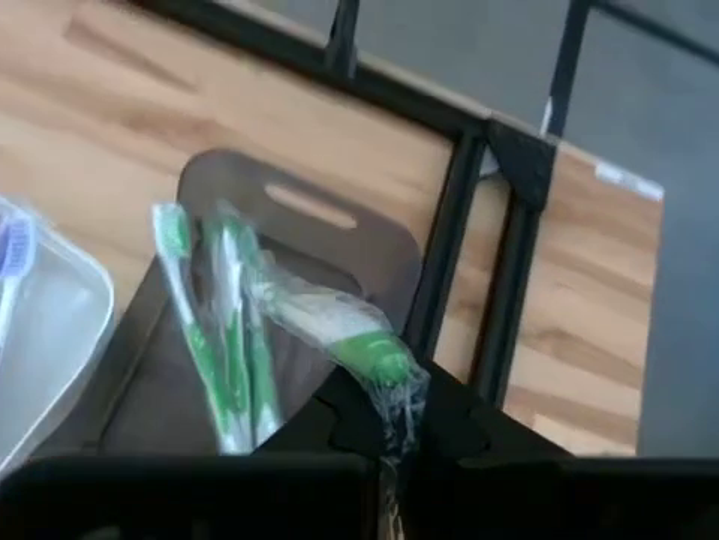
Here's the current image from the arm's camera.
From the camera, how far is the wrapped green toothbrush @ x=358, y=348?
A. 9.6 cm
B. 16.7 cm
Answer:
A
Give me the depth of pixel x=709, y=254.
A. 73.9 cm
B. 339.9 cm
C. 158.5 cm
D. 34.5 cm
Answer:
C
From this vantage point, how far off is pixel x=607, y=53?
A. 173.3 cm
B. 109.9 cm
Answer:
A
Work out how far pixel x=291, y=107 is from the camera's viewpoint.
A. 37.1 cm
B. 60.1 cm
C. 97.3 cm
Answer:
A
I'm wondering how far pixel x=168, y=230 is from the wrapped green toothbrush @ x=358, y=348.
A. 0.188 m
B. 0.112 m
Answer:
A
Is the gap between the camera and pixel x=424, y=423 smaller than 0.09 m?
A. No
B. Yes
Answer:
B
